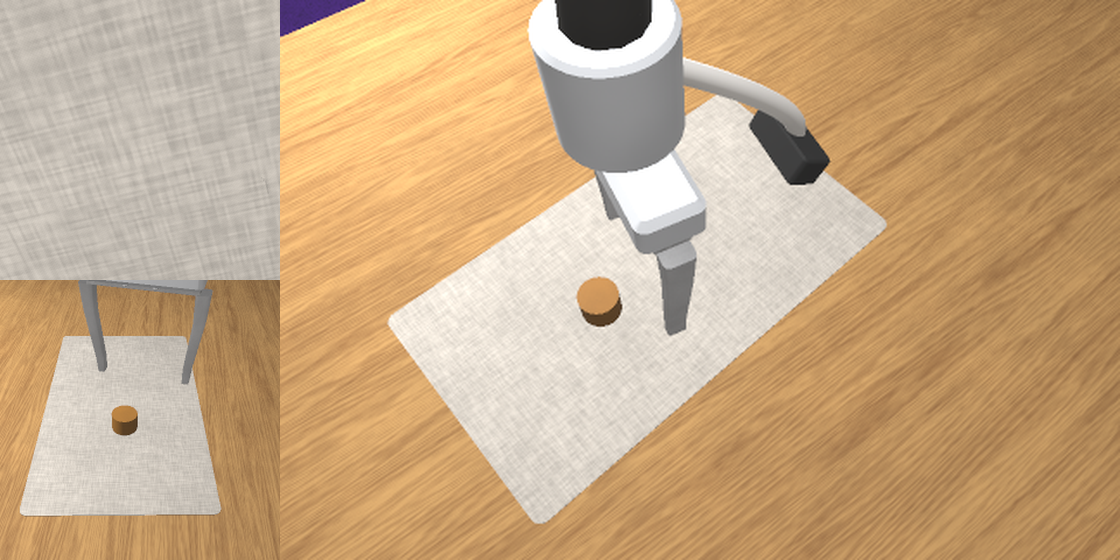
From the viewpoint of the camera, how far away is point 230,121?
150 mm

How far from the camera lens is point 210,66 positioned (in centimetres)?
14.2

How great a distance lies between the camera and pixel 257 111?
0.149 m

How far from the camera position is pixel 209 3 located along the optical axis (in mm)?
134

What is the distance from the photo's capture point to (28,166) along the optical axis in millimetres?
157

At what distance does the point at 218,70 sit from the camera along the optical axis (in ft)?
0.468
